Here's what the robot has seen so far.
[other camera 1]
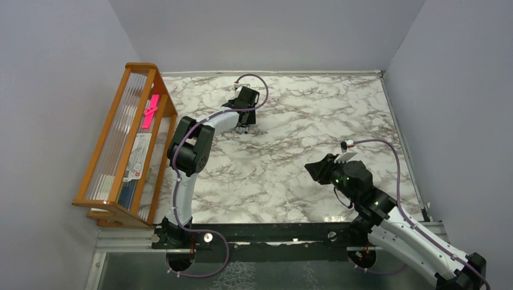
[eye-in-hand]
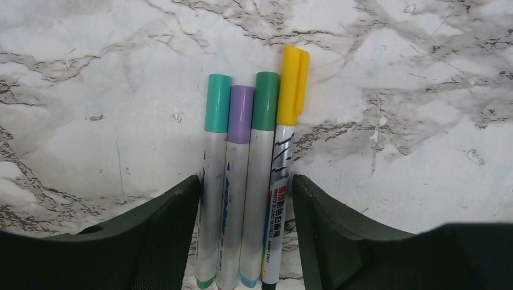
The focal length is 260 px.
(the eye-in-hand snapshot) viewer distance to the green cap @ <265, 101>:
13.7 cm
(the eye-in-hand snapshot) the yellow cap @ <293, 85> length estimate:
4.0 cm
